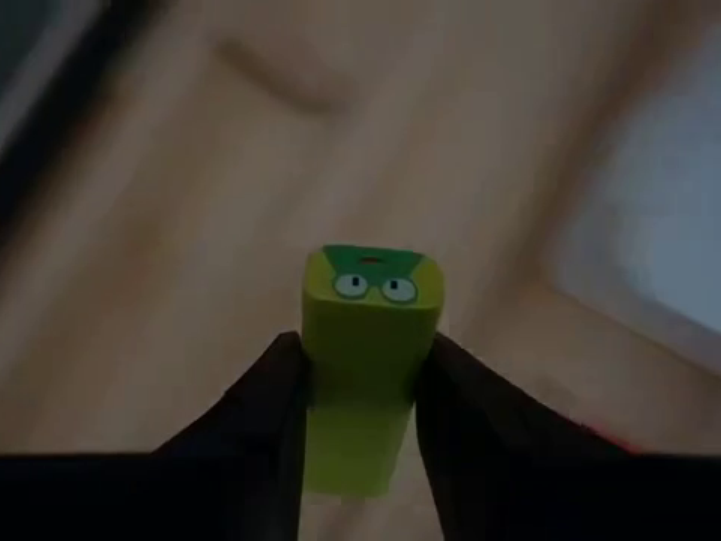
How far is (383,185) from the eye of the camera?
28.5 centimetres

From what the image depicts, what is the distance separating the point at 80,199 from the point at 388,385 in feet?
0.797

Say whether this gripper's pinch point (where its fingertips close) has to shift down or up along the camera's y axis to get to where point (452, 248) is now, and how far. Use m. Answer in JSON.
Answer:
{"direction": "up", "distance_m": 0.033}

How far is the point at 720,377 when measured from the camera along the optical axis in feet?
0.988

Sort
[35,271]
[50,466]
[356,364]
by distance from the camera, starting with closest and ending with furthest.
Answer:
[50,466]
[356,364]
[35,271]

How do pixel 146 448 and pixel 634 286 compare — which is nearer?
pixel 146 448

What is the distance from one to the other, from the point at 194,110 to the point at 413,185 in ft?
0.441

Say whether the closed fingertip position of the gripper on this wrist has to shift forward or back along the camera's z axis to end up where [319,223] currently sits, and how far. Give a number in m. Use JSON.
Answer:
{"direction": "forward", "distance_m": 0.169}

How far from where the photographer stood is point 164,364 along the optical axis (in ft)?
0.868

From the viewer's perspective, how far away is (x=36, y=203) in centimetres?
26.1

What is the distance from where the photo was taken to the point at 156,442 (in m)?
0.262

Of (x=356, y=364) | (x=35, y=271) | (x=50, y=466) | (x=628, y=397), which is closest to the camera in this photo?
(x=50, y=466)

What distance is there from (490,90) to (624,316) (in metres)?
0.154

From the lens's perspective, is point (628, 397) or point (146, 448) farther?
point (628, 397)

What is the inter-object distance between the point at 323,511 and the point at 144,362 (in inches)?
5.15

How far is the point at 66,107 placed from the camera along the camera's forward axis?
0.257 m

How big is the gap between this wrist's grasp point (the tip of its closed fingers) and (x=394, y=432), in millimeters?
17

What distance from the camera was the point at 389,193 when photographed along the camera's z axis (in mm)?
285

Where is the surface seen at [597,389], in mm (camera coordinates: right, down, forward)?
(137, 69, 292)

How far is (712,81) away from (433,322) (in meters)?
0.322

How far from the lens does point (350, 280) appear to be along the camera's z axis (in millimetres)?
88

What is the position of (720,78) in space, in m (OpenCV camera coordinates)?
(0.217, -0.116, 0.312)

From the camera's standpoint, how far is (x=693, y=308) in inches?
11.86

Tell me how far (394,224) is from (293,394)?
0.216m

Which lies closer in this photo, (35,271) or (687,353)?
(35,271)

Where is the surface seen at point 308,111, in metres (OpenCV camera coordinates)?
(-0.031, -0.092, 0.282)

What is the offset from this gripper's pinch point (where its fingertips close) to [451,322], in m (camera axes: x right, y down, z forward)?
(0.051, 0.010, 0.175)
